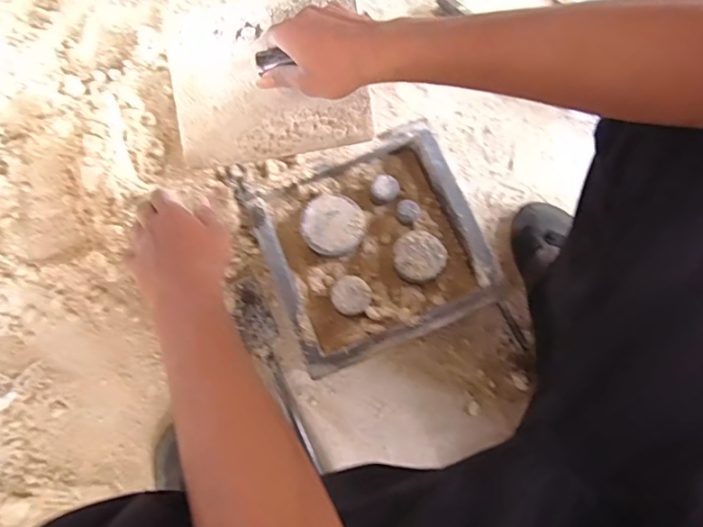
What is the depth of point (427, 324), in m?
0.582
